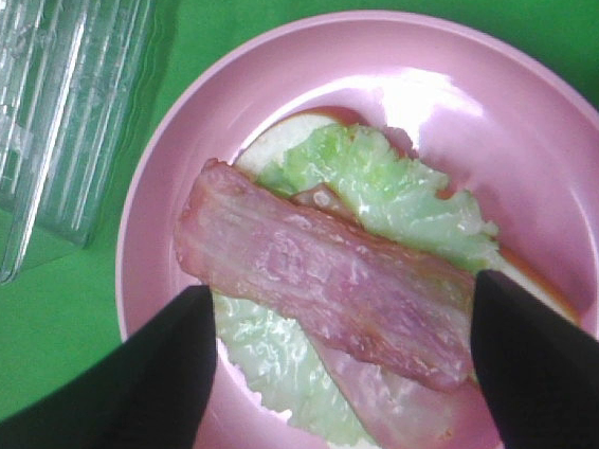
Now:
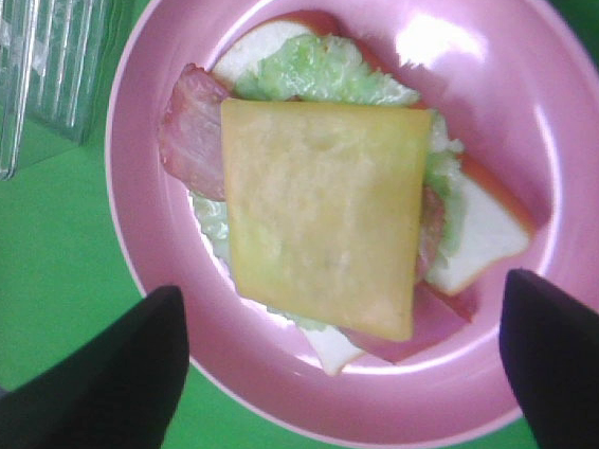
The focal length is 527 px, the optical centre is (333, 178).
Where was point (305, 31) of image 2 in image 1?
[331, 122]
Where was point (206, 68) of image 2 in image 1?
[229, 161]
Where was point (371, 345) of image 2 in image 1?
out of view
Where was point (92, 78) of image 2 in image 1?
[104, 180]
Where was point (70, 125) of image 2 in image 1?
[75, 227]
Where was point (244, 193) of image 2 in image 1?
[267, 287]
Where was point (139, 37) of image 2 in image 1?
[163, 133]
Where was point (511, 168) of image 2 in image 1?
[545, 253]
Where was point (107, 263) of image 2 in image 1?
hidden
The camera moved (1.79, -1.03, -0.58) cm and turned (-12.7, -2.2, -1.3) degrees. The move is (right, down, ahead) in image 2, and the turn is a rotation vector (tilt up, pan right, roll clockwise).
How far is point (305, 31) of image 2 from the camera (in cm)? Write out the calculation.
In image 1: (331, 122)
Lens distortion: small
Corrected for the turn = (331, 122) rotated by (12.7, 2.2, 1.3) degrees = (354, -1)
Disparity in x = 354 - 305 = 49 px
Pixels from centre = 354 - 333 = 21 px
Depth = (focal length * move right - pixels from centre * move ahead) / disparity = (527 * 1.79 - 21 * (-0.58)) / 49 = (943.33 - (-12.18)) / 49 = 955.51 / 49 = 19.5 cm
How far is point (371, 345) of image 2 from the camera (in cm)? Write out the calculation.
In image 1: out of view, so can't triangulate
Depth by eye ≈ 21.4 cm
